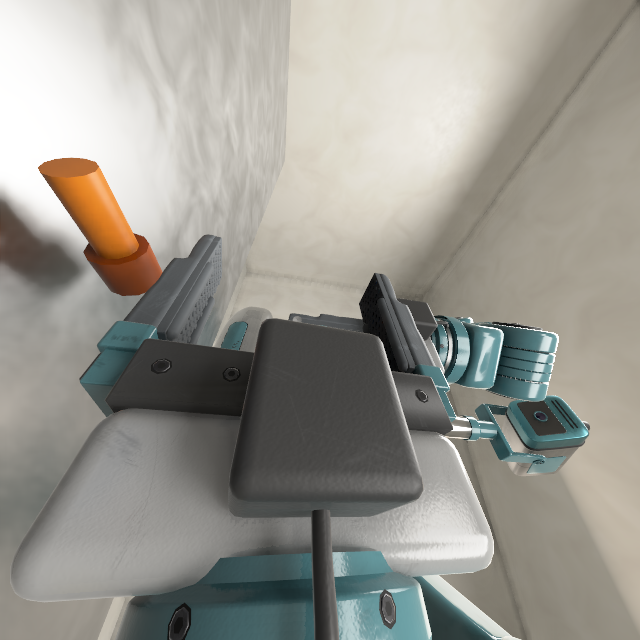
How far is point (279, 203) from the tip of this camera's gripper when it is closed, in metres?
3.375

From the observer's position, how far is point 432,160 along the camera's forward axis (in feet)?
8.749

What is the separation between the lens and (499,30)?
76.25 inches

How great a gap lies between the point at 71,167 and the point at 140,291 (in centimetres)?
6.3

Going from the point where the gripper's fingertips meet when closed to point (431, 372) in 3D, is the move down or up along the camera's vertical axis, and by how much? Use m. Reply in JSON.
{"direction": "down", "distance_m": 0.052}

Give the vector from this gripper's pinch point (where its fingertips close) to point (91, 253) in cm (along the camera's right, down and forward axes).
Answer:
(-10.7, -0.5, -3.0)

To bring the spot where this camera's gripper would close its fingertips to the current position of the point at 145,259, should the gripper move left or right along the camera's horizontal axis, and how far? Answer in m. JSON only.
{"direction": "left", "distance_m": 0.084}

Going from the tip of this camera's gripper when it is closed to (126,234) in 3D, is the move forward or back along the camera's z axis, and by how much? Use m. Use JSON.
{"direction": "back", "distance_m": 0.032}

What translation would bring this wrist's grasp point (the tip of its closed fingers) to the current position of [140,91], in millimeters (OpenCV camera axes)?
(-111, -129, 10)

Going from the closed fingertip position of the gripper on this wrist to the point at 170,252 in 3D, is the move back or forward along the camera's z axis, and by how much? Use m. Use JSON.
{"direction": "forward", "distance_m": 0.073}

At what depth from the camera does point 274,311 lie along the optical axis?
3635 mm

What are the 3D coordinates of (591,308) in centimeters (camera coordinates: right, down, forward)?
(209.1, -8.9, 182.3)

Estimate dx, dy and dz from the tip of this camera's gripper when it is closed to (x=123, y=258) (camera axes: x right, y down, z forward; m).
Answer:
(-0.091, -0.003, -0.028)

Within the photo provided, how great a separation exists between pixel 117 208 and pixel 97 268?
34 millimetres

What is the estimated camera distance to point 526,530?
2.067 metres

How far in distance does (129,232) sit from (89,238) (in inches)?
0.65

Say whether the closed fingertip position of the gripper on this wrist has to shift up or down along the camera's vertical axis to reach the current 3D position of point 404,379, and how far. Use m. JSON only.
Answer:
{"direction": "down", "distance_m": 0.050}

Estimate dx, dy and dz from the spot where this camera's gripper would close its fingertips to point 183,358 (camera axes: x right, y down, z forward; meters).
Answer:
(-0.024, 0.041, -0.089)

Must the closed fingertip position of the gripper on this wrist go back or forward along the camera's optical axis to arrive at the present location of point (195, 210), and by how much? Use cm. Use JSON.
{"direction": "forward", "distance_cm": 11.0}

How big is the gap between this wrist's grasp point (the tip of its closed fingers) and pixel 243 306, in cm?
363.5
